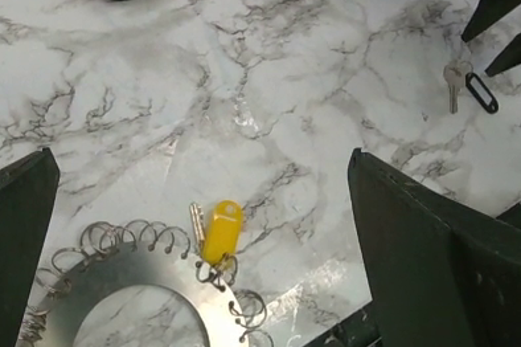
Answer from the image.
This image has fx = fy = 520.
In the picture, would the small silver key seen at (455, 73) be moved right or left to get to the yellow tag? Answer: left
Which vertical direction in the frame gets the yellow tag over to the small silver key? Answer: up
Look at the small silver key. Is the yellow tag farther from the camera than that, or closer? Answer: closer
